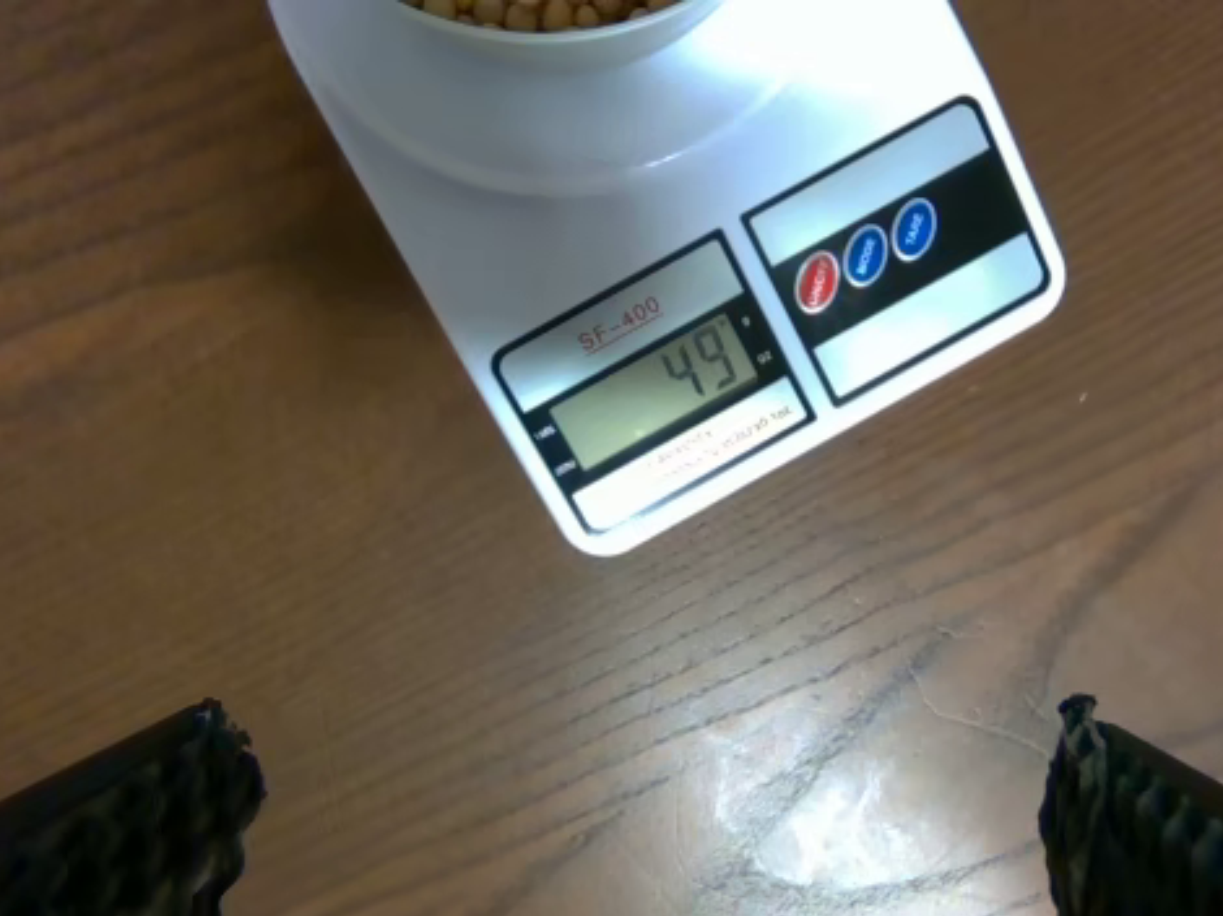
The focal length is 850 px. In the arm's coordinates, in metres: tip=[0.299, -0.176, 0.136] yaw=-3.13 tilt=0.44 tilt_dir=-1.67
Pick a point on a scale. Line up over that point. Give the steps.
Scale: pixel (722, 235)
Spot straight below the gripper: (628, 578)
Offset right in the picture ≈ 0.022 m
Offset up in the picture ≈ 0.091 m
Picture right, in the arm's axes = (cos(yaw), sin(yaw)) = (cos(-3.13), sin(-3.13)) = (-1.000, -0.012)
Picture up, in the arm's axes = (-sin(yaw), cos(yaw)) = (0.012, -1.000)
Move = offset right × picture right + offset up × picture up = 0.022 × (-1.000, -0.012) + 0.091 × (0.012, -1.000) = (-0.021, -0.091) m
New position = tip + move = (0.299, -0.176) + (-0.021, -0.091) = (0.278, -0.267) m
Length of the move = √((-0.021)² + (-0.091)²) = 0.093 m
Lined up before moving (within 0.02 m)? 0.093 ≥ 0.02, so no
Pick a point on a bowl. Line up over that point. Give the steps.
Bowl: pixel (578, 50)
Spot straight below the gripper: (628, 578)
Offset right in the picture ≈ -0.013 m
Offset up in the picture ≈ 0.118 m
Picture right, in the arm's axes = (cos(yaw), sin(yaw)) = (cos(-3.13), sin(-3.13)) = (-1.000, -0.012)
Picture up, in the arm's axes = (-sin(yaw), cos(yaw)) = (0.012, -1.000)
Move = offset right × picture right + offset up × picture up = -0.013 × (-1.000, -0.012) + 0.118 × (0.012, -1.000) = (0.014, -0.118) m
New position = tip + move = (0.299, -0.176) + (0.014, -0.118) = (0.313, -0.294) m
Length of the move = √(0.014² + (-0.118)²) = 0.119 m
Lined up before moving (within 0.02 m)? 0.119 ≥ 0.02, so no
